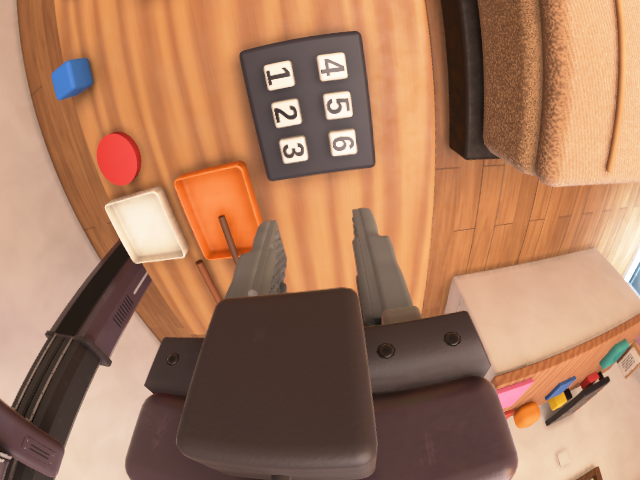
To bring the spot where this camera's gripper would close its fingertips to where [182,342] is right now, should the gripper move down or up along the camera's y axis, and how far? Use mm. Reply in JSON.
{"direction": "down", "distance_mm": 34}

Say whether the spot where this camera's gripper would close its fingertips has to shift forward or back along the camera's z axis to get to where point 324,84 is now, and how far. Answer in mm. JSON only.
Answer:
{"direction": "forward", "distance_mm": 151}

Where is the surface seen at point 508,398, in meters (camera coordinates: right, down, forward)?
(0.868, 0.730, 0.934)

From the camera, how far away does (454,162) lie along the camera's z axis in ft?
3.75

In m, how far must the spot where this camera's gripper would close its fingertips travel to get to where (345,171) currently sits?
0.27

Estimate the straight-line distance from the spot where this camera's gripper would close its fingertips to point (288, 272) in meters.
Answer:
0.38

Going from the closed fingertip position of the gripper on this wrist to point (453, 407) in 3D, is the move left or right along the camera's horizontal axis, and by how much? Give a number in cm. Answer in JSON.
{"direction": "right", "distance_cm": 3.0}

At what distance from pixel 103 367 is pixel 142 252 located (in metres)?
1.57

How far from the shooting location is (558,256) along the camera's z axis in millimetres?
1432

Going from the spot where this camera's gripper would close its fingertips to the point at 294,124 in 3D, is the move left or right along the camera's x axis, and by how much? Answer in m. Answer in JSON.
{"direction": "left", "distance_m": 0.031}

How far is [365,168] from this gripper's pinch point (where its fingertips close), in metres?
0.28

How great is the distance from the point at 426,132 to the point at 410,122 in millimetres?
30

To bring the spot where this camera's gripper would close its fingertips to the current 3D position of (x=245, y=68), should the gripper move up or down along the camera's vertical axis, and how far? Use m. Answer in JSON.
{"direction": "up", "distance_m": 0.212}

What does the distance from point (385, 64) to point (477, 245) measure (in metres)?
1.38

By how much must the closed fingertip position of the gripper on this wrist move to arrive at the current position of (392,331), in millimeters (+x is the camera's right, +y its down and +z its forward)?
(20, 27, -89)

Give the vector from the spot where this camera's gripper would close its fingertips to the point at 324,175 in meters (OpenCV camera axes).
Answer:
(0.008, -0.095, 0.256)

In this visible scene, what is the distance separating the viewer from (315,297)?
0.05 meters

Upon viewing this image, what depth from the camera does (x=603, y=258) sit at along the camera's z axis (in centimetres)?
128.4

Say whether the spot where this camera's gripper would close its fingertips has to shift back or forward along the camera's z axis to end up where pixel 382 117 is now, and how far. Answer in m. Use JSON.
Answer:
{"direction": "forward", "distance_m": 0.204}

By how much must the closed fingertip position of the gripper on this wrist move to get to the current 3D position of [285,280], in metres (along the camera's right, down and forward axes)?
(-0.066, 0.082, 0.379)
